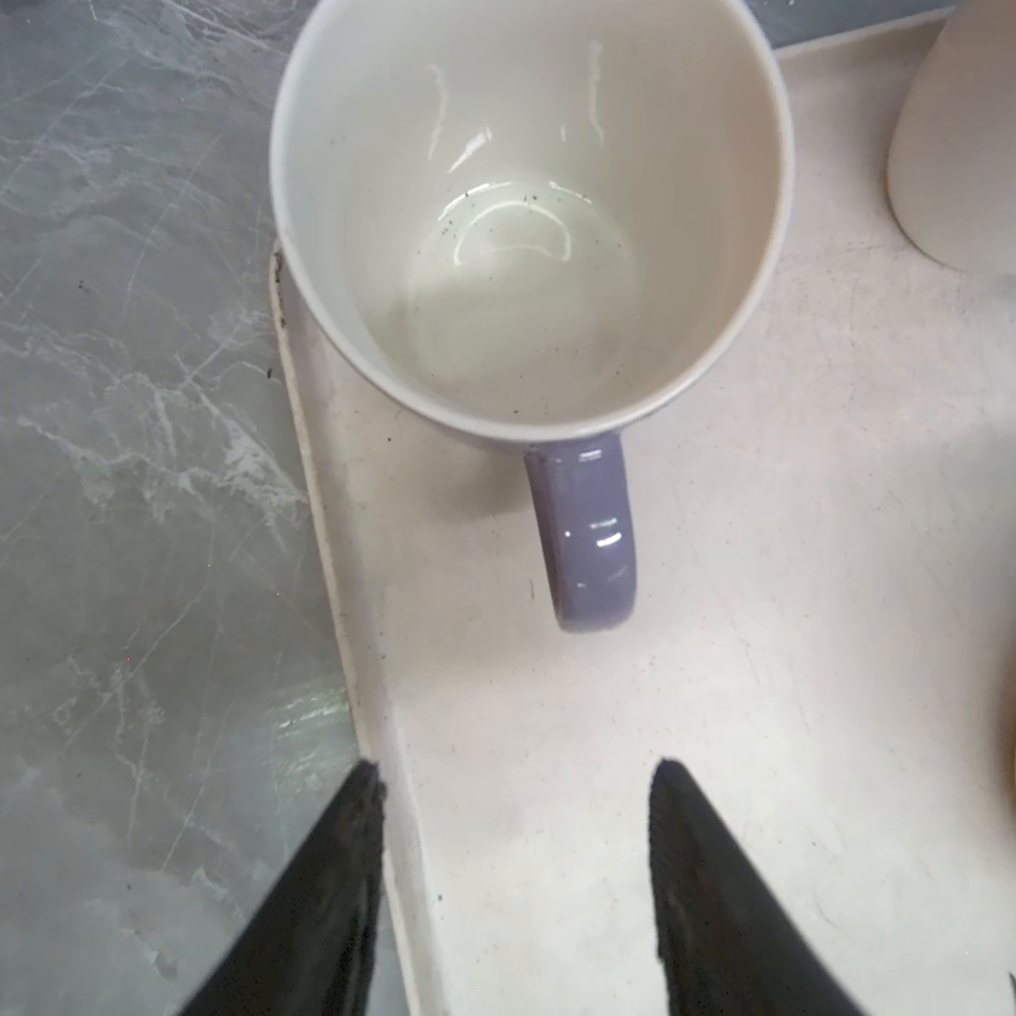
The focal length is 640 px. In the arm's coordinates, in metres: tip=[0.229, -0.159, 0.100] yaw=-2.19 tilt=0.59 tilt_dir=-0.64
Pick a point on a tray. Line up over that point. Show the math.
Tray: pixel (954, 469)
Spot straight below the gripper: (510, 668)
Gap right in the picture ≈ 0.130 m
Gap up in the picture ≈ 0.051 m
Picture right, in the arm's axes = (cos(yaw), sin(yaw)) = (cos(-2.19), sin(-2.19)) = (-0.580, -0.814)
Picture up, in the arm's axes = (-sin(yaw), cos(yaw)) = (0.814, -0.580)
Move = gap right * picture right + gap up * picture up = 0.130 * (-0.580, -0.814) + 0.051 * (0.814, -0.580) = (-0.034, -0.135) m
Goal = tip + move = (0.229, -0.159) + (-0.034, -0.135) = (0.195, -0.294) m
Distance to move = sqrt((-0.034)^2 + (-0.135)^2) = 0.139 m
Lined up already (within 0.02 m)? 0.139 >= 0.02, so no
